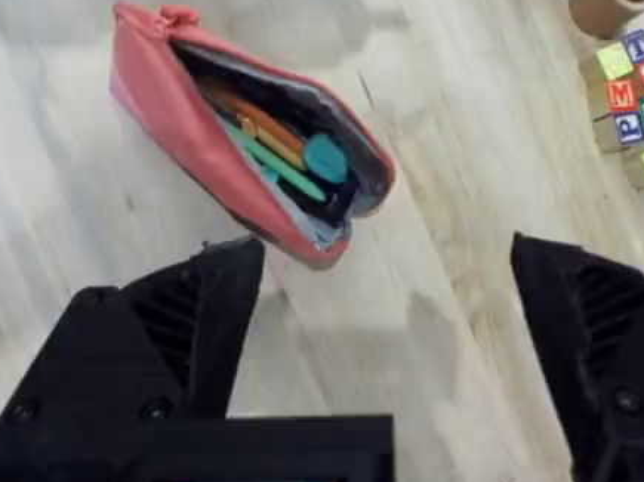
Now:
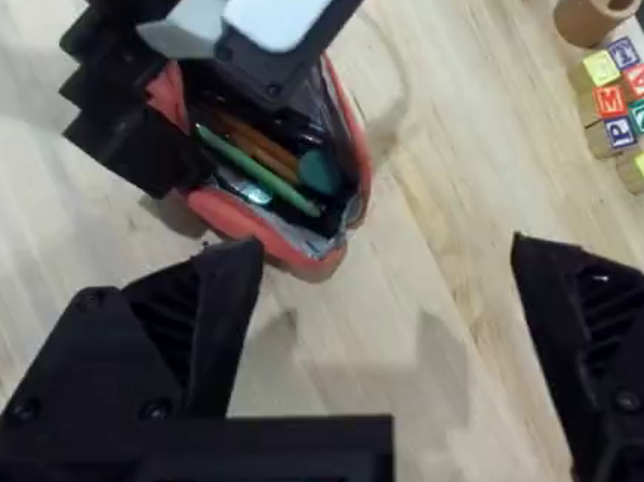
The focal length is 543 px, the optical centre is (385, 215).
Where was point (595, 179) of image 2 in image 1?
[601, 174]
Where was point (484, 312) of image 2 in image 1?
[483, 304]
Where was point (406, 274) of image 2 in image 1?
[407, 263]
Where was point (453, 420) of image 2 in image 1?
[448, 410]
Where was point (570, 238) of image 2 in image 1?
[572, 235]
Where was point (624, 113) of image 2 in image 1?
[634, 108]
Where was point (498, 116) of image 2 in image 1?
[507, 105]
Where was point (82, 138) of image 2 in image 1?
moved
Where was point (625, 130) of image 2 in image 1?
[634, 126]
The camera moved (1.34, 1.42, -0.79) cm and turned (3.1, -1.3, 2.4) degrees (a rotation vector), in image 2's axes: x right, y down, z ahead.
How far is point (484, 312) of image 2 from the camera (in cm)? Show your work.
Same point in image 1: (483, 304)
Lens distortion: small
Corrected for the turn = (483, 304) rotated by (-3.1, 1.3, -2.4) degrees = (501, 330)
Parallax in y = 330 − 312 = 18 px
Pixels from centre = 330 − 215 = 115 px
Depth = (focal length × move down − pixels from centre × move ahead) / parallax = (543 × 1.42 − 115 × (-0.79)) / 18 = (771.06 − (-90.85)) / 18 = 861.91 / 18 = 47.9 cm
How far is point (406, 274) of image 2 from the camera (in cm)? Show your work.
Same point in image 1: (407, 263)
Lens distortion: small
Corrected for the turn = (407, 263) rotated by (-3.1, 1.3, -2.4) degrees = (422, 292)
Parallax in y = 292 − 274 = 18 px
Pixels from centre = 292 − 215 = 77 px
Depth = (focal length × move down − pixels from centre × move ahead) / parallax = (543 × 1.42 − 77 × (-0.79)) / 18 = (771.06 − (-60.83)) / 18 = 831.89 / 18 = 46.2 cm
